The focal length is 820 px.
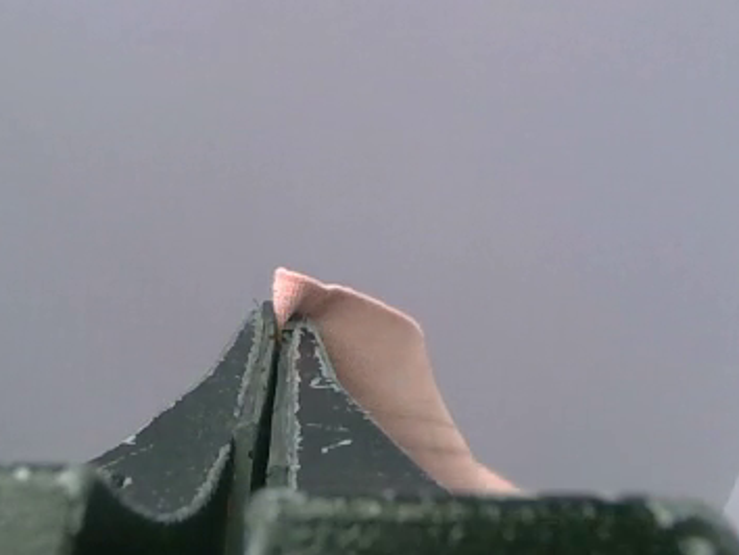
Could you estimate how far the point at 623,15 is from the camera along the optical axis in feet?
2.433

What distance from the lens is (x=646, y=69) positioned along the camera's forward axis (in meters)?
0.775

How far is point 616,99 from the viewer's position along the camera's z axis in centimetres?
77.6

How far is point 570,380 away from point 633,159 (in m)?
0.248

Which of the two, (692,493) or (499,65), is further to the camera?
(692,493)

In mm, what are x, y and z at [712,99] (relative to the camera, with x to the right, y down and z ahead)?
(338, -177, 818)

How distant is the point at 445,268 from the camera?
78.0cm

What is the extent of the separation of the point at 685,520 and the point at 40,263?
0.655m

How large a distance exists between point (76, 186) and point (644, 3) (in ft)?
1.719

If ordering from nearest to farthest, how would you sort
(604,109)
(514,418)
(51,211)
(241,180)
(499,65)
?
(51,211), (241,180), (499,65), (604,109), (514,418)

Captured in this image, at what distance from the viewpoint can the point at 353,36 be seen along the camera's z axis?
65.8 centimetres

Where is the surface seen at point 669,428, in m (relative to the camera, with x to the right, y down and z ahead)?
(0.354, 0.178, 1.001)

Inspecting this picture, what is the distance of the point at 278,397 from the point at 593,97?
72.0cm

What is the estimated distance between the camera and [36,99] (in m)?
0.590

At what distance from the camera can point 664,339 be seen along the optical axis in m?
0.933

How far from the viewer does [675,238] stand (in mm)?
876

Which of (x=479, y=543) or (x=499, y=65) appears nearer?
(x=479, y=543)

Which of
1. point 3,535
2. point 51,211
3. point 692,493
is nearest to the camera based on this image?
point 3,535

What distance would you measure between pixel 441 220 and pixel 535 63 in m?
0.163

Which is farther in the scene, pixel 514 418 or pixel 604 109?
pixel 514 418

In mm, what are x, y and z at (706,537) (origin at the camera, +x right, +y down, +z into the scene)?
(13, 10, 34)

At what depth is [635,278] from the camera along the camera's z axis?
88.0 cm

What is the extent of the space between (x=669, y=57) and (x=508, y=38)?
0.177 metres
